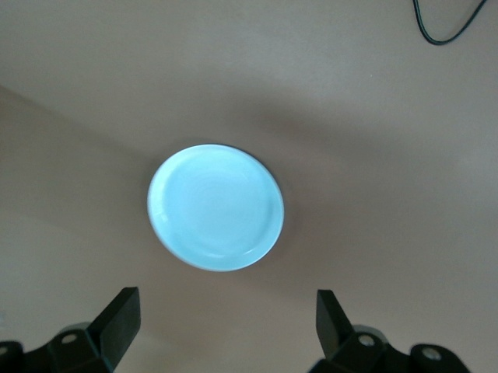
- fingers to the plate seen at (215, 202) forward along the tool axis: 26 cm
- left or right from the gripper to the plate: Left
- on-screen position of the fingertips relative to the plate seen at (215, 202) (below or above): Below
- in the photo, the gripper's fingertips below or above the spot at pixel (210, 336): Above
